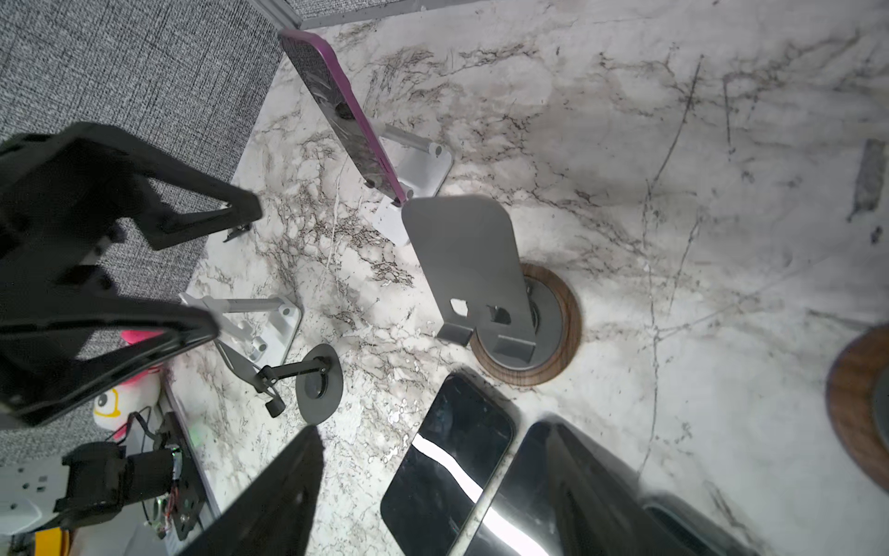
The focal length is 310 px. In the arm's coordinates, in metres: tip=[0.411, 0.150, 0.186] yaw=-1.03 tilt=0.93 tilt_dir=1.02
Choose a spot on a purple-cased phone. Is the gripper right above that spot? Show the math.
Purple-cased phone: pixel (337, 110)
Going straight down, the gripper lands at: (548, 402)
Error right in the image ≈ -0.112 m
Error up in the image ≈ 0.210 m
Image right, in the arm's axes = (cos(yaw), sin(yaw)) = (cos(-1.03), sin(-1.03)) = (0.515, -0.857)
Image up, in the arm's axes = (-sin(yaw), cos(yaw)) = (0.857, 0.515)
Move = error right × image right + error up × image up = -0.112 × (0.515, -0.857) + 0.210 × (0.857, 0.515) = (0.122, 0.204) m
Goal = tip + move = (0.411, 0.150) + (0.122, 0.204) = (0.533, 0.354) m
Length of the move = √(0.122² + 0.204²) = 0.238 m
Lined up (within 0.02 m)? 0.238 ≥ 0.02, so no
